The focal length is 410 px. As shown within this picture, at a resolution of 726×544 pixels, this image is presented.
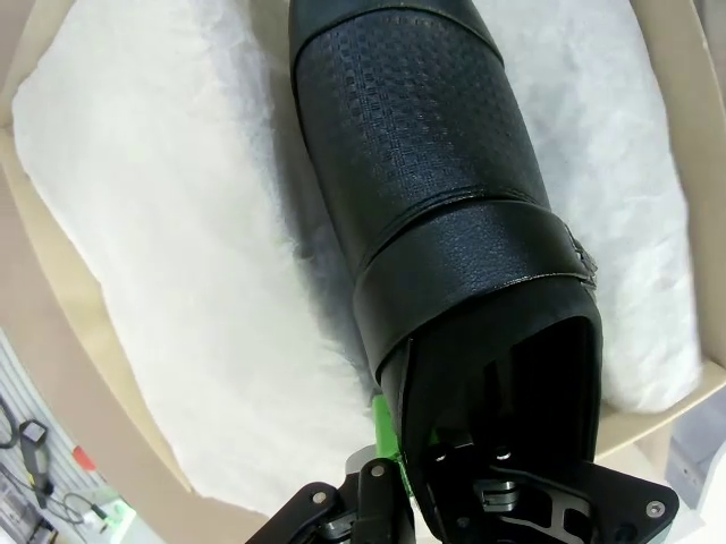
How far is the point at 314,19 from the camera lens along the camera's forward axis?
108 mm

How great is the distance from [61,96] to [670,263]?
0.358 meters

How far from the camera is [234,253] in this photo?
168mm

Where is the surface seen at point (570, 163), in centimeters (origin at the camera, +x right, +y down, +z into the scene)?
(9.0, -5.1, 16.2)

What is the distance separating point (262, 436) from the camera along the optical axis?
229mm

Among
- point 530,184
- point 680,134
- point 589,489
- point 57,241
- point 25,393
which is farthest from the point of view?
point 25,393

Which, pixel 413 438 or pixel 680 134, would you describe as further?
pixel 680 134

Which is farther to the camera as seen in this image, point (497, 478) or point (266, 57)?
point (266, 57)

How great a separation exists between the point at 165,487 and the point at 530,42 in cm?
48.0

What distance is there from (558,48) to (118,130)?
215 mm

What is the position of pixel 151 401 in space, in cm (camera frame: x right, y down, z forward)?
(-16.8, 9.6, 28.4)

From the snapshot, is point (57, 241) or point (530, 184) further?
point (57, 241)

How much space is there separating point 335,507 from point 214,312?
0.130 metres

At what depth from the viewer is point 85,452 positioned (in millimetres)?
353

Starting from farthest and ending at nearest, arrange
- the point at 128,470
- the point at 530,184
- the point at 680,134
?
the point at 128,470, the point at 680,134, the point at 530,184

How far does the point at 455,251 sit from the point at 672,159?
0.544ft

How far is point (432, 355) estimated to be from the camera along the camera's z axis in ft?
0.303

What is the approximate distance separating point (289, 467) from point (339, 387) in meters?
0.095

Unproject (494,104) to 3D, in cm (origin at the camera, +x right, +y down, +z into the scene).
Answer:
(3.7, -5.0, 10.7)

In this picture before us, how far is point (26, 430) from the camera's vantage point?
0.514m

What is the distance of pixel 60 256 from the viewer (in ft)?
0.792

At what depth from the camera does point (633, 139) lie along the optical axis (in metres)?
0.156

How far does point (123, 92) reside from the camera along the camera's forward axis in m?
0.163
